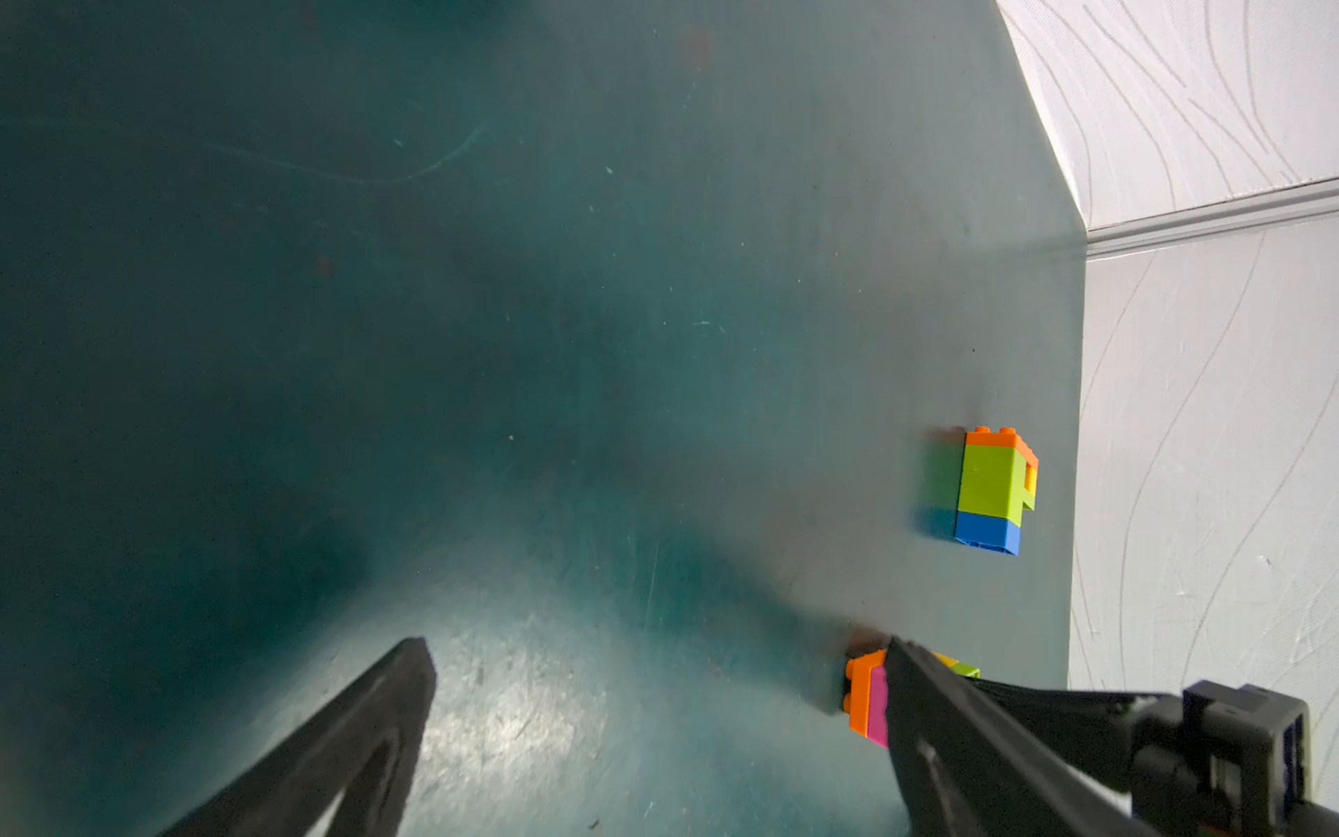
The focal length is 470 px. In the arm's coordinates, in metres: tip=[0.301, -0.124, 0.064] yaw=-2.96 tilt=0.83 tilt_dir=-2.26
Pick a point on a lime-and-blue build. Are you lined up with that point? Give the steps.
Lime-and-blue build: at (997, 492)
Where the gripper would land if lowered straight down: (547, 597)
Offset right in the picture ≈ 0.322 m
Offset up in the picture ≈ 0.001 m
Picture right, in the arm's axes = (cos(yaw), sin(yaw)) = (cos(-2.96), sin(-2.96)) = (-0.984, -0.181)
Picture up, in the arm's axes = (-sin(yaw), cos(yaw)) = (0.181, -0.984)
Move = offset right × picture right + offset up × picture up = 0.322 × (-0.984, -0.181) + 0.001 × (0.181, -0.984) = (-0.317, -0.059) m
New position = tip + move = (0.301, -0.124) + (-0.317, -0.059) = (-0.016, -0.183) m
Length of the move = √((-0.317)² + (-0.059)²) = 0.322 m
Lined up (within 0.02 m)? 0.322 ≥ 0.02, so no
